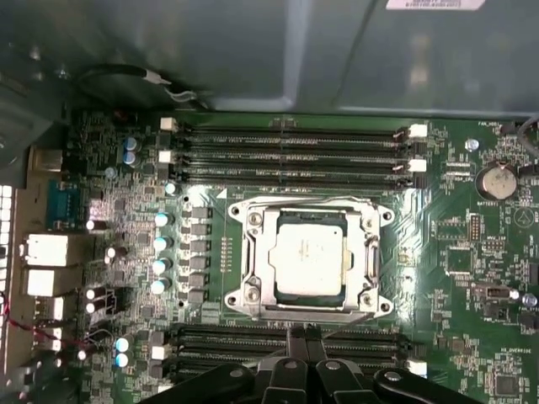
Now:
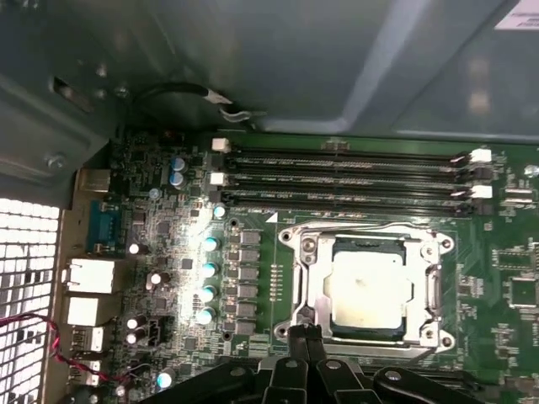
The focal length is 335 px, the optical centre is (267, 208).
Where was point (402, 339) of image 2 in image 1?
[342, 305]
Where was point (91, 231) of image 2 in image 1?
[49, 209]
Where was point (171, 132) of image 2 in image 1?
[122, 112]
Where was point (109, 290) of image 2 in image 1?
[63, 263]
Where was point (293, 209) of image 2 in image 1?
[242, 185]
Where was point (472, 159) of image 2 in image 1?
[411, 134]
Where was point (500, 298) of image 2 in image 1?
[437, 266]
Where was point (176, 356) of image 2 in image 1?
[134, 323]
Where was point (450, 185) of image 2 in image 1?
[392, 160]
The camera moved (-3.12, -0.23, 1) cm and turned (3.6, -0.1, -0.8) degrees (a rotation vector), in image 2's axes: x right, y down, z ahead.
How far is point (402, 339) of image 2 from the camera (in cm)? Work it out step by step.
In image 1: (342, 305)
Lens distortion: small
With the camera's turn undone = (342, 305) rotated by (-3.6, 0.1, 0.8) degrees = (343, 329)
Disparity in x = 343 - 402 = -59 px
Pixels from centre = 343 - 267 = 76 px
Depth = (focal length * move right - pixels from centre * move ahead) / disparity = (335 * (-3.12) - 76 * 1) / (-59) = (-1045.2 - 76) / (-59) = -1121.2 / (-59) = 19.0 cm
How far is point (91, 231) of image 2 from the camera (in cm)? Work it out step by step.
In image 1: (49, 209)
Lens distortion: small
With the camera's turn undone = (49, 209) rotated by (-3.6, 0.1, 0.8) degrees = (49, 227)
Disparity in x = 49 - 91 = -42 px
Pixels from centre = 49 - 267 = -218 px
Depth = (focal length * move right - pixels from centre * move ahead) / disparity = (335 * (-3.12) - (-218) * 1) / (-42) = (-1045.2 - (-218)) / (-42) = -827.2 / (-42) = 19.7 cm
